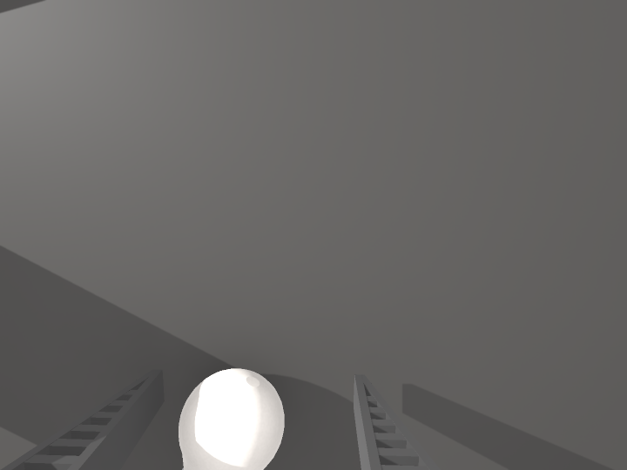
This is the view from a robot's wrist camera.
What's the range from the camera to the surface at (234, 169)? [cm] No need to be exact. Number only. 12
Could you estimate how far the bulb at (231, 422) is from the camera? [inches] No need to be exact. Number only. 4
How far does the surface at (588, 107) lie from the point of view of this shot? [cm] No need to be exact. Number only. 12
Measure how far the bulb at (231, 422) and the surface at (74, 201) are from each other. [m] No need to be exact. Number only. 0.08
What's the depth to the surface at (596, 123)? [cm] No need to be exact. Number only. 12
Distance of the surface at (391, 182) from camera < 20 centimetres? Yes
